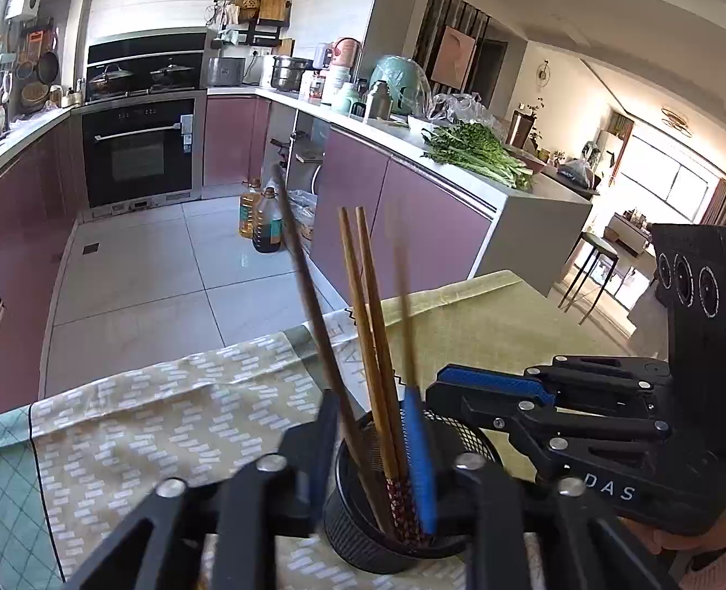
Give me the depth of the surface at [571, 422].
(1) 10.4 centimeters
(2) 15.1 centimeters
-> (1)
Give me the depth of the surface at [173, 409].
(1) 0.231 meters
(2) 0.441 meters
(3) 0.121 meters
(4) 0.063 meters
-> (1)
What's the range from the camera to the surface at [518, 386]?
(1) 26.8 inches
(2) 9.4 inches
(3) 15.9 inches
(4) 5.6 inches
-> (4)
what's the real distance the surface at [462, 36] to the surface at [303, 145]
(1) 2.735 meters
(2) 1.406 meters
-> (1)
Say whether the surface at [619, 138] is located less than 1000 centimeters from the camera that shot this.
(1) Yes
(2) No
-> (1)
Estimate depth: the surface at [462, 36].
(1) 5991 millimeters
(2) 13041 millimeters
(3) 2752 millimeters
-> (3)
